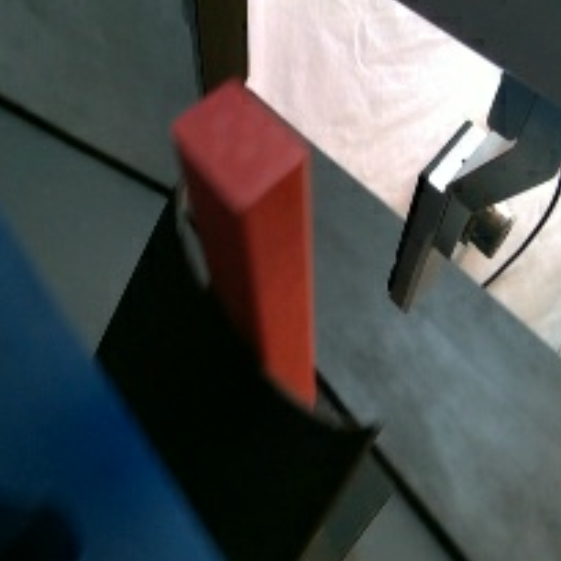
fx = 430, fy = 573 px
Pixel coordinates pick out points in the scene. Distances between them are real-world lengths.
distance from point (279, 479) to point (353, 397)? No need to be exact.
24cm
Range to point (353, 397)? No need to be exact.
38cm
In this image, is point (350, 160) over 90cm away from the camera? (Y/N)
N
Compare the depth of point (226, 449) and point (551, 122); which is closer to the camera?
point (551, 122)
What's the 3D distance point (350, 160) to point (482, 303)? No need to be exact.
30cm
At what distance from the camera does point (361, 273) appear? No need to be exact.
46cm
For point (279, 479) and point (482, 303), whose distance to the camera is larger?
point (482, 303)
